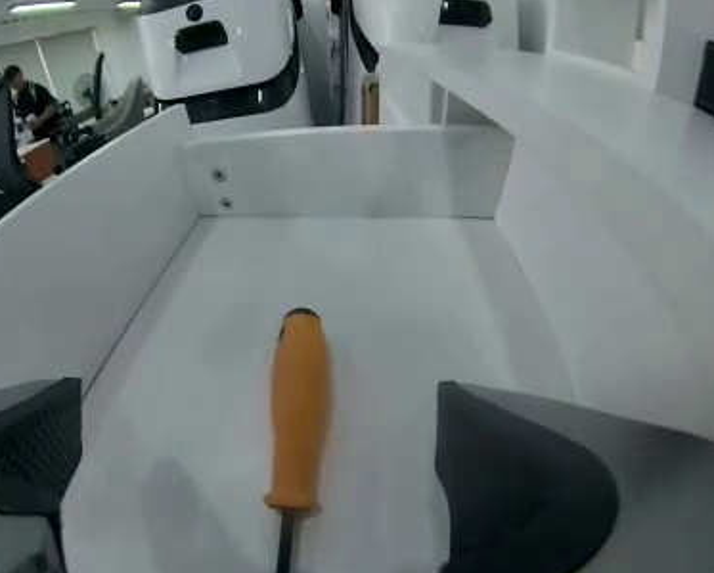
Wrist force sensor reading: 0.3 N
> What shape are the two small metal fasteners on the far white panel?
Round
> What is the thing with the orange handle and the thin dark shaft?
A screwdriver
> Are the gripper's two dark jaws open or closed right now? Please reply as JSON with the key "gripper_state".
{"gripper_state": "open"}
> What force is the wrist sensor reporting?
0.3 N
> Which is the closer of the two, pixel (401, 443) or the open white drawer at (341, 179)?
Pixel (401, 443)
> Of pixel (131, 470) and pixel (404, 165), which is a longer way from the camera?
Pixel (404, 165)
